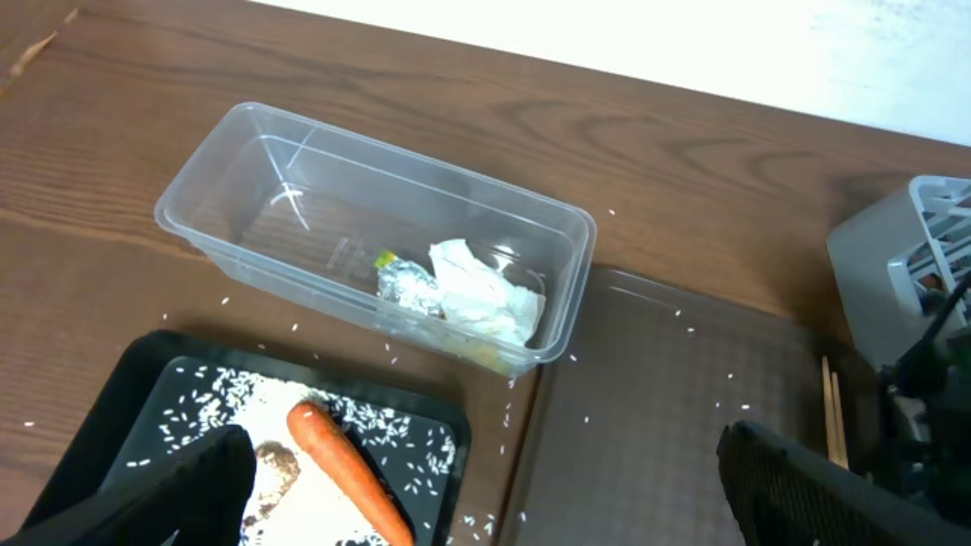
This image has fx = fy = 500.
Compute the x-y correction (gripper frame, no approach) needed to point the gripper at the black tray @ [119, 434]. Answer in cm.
Left by 28.2cm, then down by 20.1cm
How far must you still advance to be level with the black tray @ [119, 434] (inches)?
8.2in
